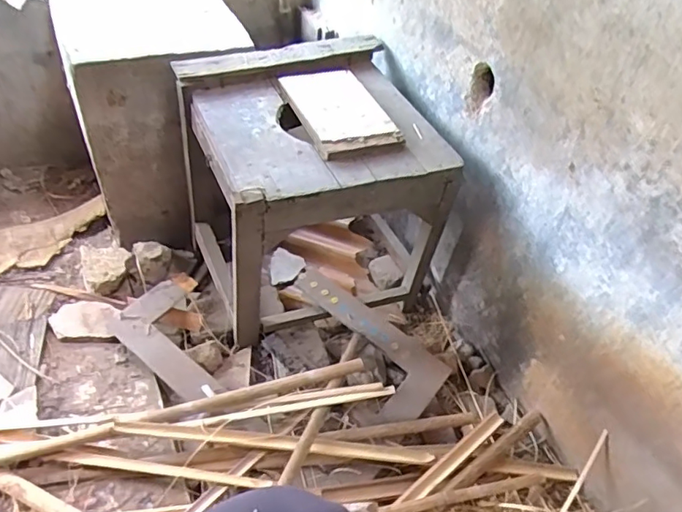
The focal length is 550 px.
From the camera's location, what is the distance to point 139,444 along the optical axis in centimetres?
94.7

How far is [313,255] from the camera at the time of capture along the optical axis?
135.4 cm

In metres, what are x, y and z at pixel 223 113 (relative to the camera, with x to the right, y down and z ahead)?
(-0.217, -0.262, 1.015)

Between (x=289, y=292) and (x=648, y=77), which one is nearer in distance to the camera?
(x=648, y=77)

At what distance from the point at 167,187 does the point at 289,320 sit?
1.344 feet

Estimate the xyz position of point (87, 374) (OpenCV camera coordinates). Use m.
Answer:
(-0.490, 0.228, 1.063)

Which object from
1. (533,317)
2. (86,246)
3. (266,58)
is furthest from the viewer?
(86,246)

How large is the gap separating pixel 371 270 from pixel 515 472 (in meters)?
0.558

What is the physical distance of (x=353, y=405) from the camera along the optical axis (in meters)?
1.014

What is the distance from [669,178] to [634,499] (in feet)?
1.715

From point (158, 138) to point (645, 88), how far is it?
89.5 centimetres

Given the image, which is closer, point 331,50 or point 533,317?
point 533,317

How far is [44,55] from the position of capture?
4.108 ft

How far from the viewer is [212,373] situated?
1089mm

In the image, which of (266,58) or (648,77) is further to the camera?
(266,58)

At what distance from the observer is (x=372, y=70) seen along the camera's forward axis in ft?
3.789

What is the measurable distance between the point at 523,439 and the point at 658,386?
31.9 cm

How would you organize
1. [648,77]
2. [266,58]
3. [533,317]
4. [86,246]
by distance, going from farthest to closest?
[86,246]
[266,58]
[533,317]
[648,77]

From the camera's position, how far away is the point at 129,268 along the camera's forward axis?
1.225 metres

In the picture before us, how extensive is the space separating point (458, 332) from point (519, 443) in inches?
10.32

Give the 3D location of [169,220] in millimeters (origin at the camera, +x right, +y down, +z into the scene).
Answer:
(-399, -83, 1286)

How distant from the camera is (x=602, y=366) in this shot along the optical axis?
88.7 cm

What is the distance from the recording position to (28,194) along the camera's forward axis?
1367 mm
